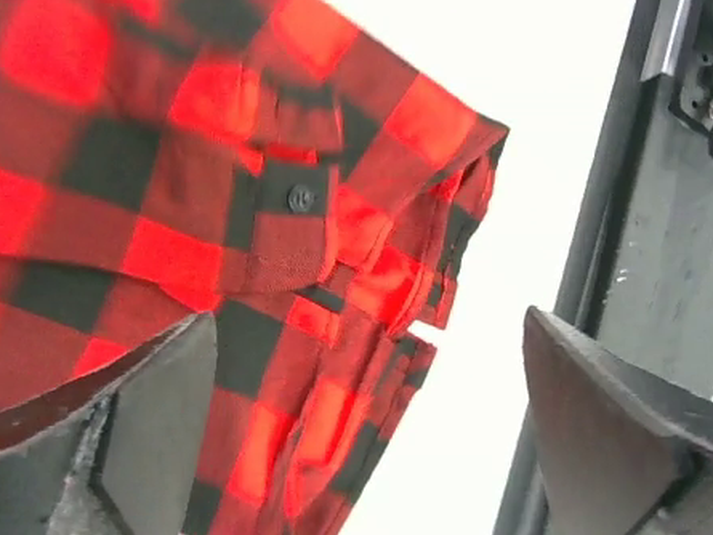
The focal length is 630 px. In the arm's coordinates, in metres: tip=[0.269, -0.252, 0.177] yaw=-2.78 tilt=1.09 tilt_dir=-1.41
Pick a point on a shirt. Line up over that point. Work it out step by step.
Shirt: at (119, 133)
Going straight down, the gripper lands at: (250, 344)
Error right in the picture ≈ -0.063 m
Error up in the picture ≈ 0.093 m
Picture right, in the arm's axes = (cos(yaw), sin(yaw)) = (cos(-2.78), sin(-2.78)) = (-0.935, -0.354)
Picture up, in the arm's axes = (-sin(yaw), cos(yaw)) = (0.354, -0.935)
Move = error right × picture right + error up × picture up = -0.063 × (-0.935, -0.354) + 0.093 × (0.354, -0.935) = (0.092, -0.065) m
Goal = tip + move = (0.269, -0.252) + (0.092, -0.065) = (0.361, -0.317) m
Distance to move = √(0.092² + (-0.065)²) = 0.113 m
Lined up to begin with (within 0.02 m)? 0.113 ≥ 0.02, so no
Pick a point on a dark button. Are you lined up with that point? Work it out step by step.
Dark button: at (302, 197)
Going straight down, the gripper lands at: (250, 344)
Error right in the picture ≈ 0.022 m
Error up in the picture ≈ 0.072 m
Picture right, in the arm's axes = (cos(yaw), sin(yaw)) = (cos(-2.78), sin(-2.78)) = (-0.935, -0.354)
Picture up, in the arm's axes = (-sin(yaw), cos(yaw)) = (0.354, -0.935)
Move = error right × picture right + error up × picture up = 0.022 × (-0.935, -0.354) + 0.072 × (0.354, -0.935) = (0.005, -0.075) m
Goal = tip + move = (0.269, -0.252) + (0.005, -0.075) = (0.274, -0.327) m
Distance to move = √(0.005² + (-0.075)²) = 0.075 m
Lined up (within 0.02 m)? 0.075 ≥ 0.02, so no
